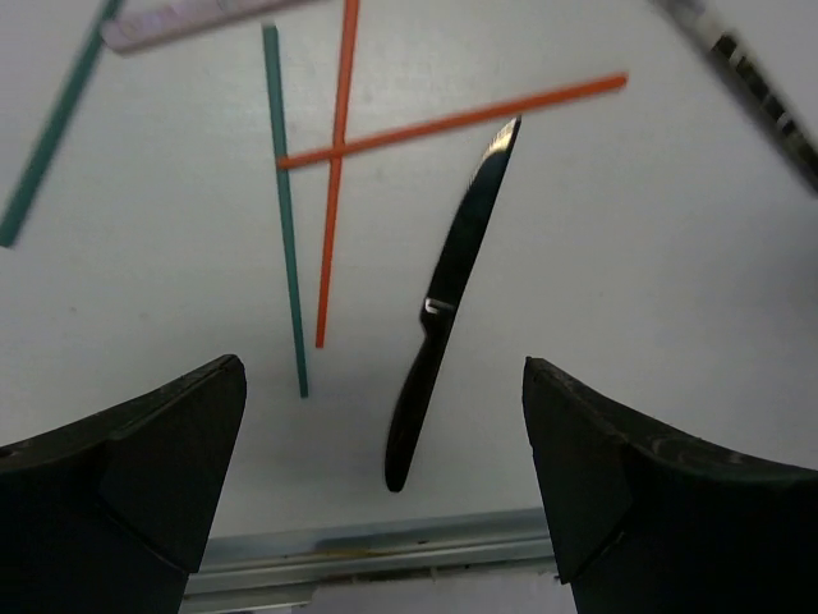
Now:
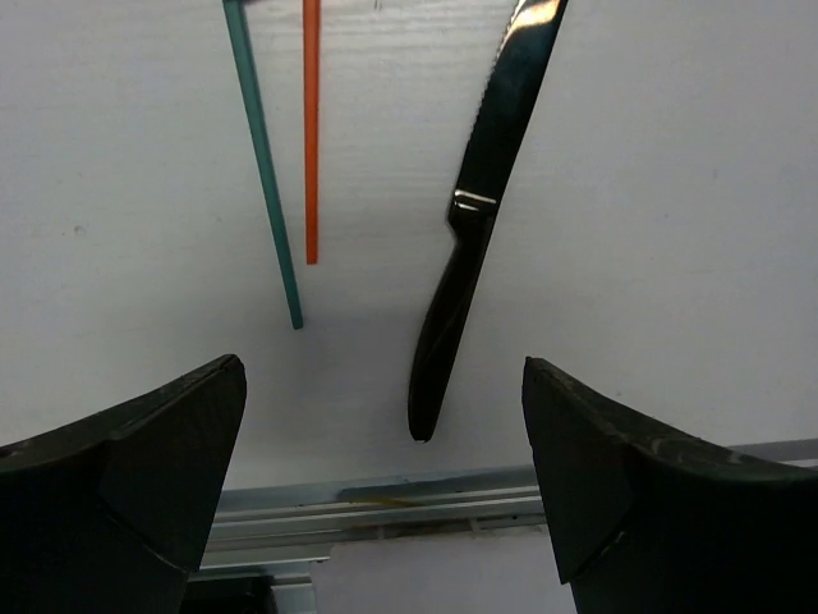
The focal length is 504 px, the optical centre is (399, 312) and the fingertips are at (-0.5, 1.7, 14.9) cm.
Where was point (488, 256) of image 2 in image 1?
[448, 348]
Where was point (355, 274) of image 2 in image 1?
[351, 357]
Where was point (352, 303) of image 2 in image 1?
[346, 380]
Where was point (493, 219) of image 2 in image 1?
[453, 320]
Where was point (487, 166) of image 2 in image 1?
[449, 284]
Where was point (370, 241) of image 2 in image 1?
[363, 333]
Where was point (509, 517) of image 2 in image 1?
[462, 566]
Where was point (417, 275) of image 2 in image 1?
[396, 360]
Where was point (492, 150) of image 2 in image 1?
[452, 273]
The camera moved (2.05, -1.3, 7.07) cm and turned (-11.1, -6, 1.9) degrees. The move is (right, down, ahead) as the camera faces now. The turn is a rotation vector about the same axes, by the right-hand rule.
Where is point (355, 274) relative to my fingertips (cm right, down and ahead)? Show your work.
In image 1: (351, 357)
Lens distortion: small
Corrected for the turn = (351, 357) rotated by (11.1, 6, -1.9) degrees = (404, 260)
Shift in x = 404 - 355 = 49 px
Pixels from centre = 404 - 399 = 5 px
Depth = (focal length * move right - pixels from centre * move ahead) / shift = (504 * 2.05 - 5 * 7.07) / 49 = (1033.2 - 35.35) / 49 = 997.85 / 49 = 20.4 cm
Right of the camera = (x - centre x) * depth / focal length = (355 - 399) * 20.4 / 504 = -1.8 cm
Down from the camera = (y - centre y) * depth / focal length = (274 - 312) * 20.4 / 504 = -1.5 cm
From the fingertips = (right, down, depth) - fingertips = (-1.8, -1.5, 20.4) - (-0.5, 1.7, 14.9) = (-1.3, -3.2, 5.5) cm
Between the fingers? no
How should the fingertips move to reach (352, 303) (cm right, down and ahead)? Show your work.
In image 1: (346, 380)
Lens distortion: small
Corrected for the turn = (346, 380) rotated by (11.1, 6, -1.9) degrees = (400, 283)
Shift in x = 400 - 352 = 48 px
Pixels from centre = 400 - 399 = 1 px
Depth = (focal length * move right - pixels from centre * move ahead) / shift = (504 * 2.05 - 1 * 7.07) / 48 = (1033.2 - 7.07) / 48 = 1026.13 / 48 = 21.4 cm
Right of the camera = (x - centre x) * depth / focal length = (352 - 399) * 21.4 / 504 = -2.0 cm
Down from the camera = (y - centre y) * depth / focal length = (303 - 312) * 21.4 / 504 = -0.4 cm
From the fingertips = (right, down, depth) - fingertips = (-2.0, -0.4, 21.4) - (-0.5, 1.7, 14.9) = (-1.5, -2.1, 6.5) cm
Between the fingers? no
